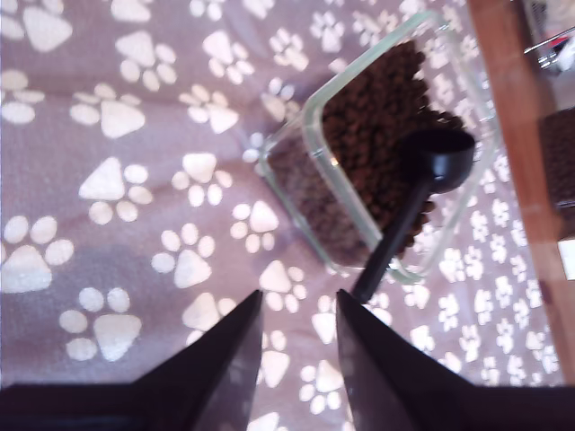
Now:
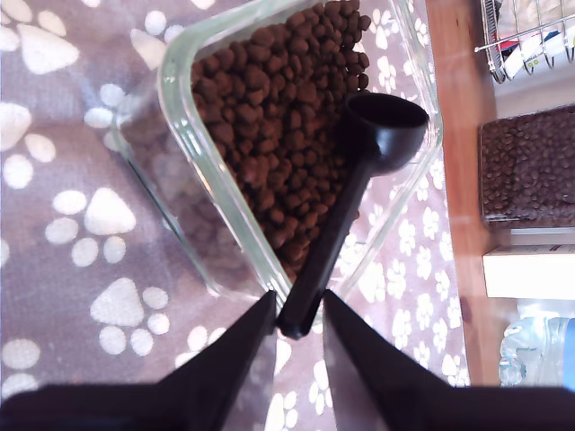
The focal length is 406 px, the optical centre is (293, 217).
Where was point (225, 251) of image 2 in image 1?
[343, 236]
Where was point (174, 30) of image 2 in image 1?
[287, 89]
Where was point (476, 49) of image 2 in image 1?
[526, 51]
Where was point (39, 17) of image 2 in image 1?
[213, 96]
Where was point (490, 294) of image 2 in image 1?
[569, 277]
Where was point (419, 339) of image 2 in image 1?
[500, 316]
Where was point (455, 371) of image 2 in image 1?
[539, 346]
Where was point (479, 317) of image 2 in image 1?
[560, 299]
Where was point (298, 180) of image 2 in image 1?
[385, 183]
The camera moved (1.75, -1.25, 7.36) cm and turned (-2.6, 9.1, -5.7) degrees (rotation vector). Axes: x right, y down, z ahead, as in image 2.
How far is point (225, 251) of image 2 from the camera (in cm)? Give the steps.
In image 1: (343, 236)
Lens distortion: small
Corrected for the turn = (343, 236) rotated by (2.6, -9.1, 5.7) degrees = (277, 219)
Parallax in x = 277 − 225 = 52 px
Pixels from centre = 277 − 293 = -16 px
Depth = (focal length × move right − pixels from centre × move ahead) / parallax = (406 × 1.75 − (-16) × 7.36) / 52 = (710.5 − (-117.76)) / 52 = 828.26 / 52 = 15.9 cm
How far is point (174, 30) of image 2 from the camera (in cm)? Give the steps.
In image 1: (287, 89)
Lens distortion: small
Corrected for the turn = (287, 89) rotated by (2.6, -9.1, 5.7) degrees = (235, 63)
Parallax in x = 235 − 174 = 61 px
Pixels from centre = 235 − 293 = -58 px
Depth = (focal length × move right − pixels from centre × move ahead) / parallax = (406 × 1.75 − (-58) × 7.36) / 61 = (710.5 − (-426.88)) / 61 = 1137.38 / 61 = 18.6 cm
